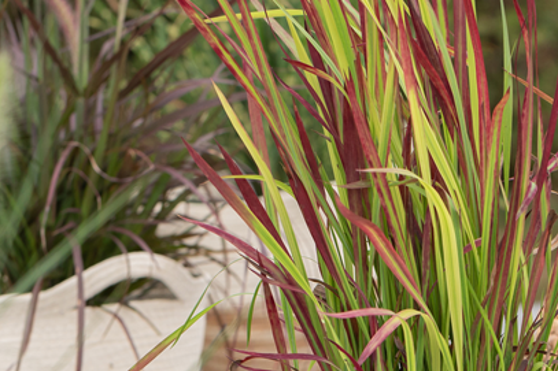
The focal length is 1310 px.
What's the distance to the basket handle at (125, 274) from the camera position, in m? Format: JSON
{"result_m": 1.484}
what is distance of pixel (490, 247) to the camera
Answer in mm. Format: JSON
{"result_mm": 988}
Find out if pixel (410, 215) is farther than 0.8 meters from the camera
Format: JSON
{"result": true}
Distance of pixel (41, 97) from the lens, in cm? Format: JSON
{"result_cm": 157.3}
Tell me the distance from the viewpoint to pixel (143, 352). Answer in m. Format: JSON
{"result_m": 1.620}
